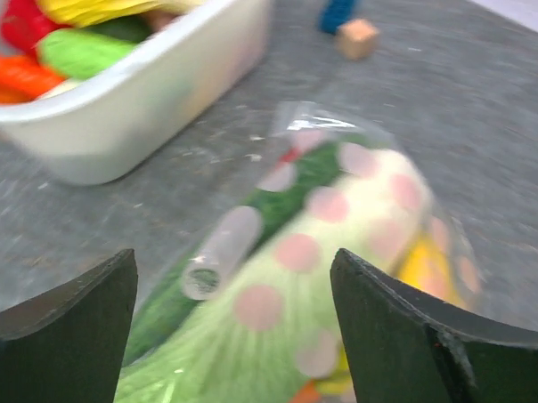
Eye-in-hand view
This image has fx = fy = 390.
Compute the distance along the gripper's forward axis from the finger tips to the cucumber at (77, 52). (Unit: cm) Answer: 23.0 cm.
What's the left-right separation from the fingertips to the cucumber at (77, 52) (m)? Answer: Left 0.135 m.
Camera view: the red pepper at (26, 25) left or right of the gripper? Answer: Left.
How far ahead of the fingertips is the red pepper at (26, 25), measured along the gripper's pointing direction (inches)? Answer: 12.4 in.
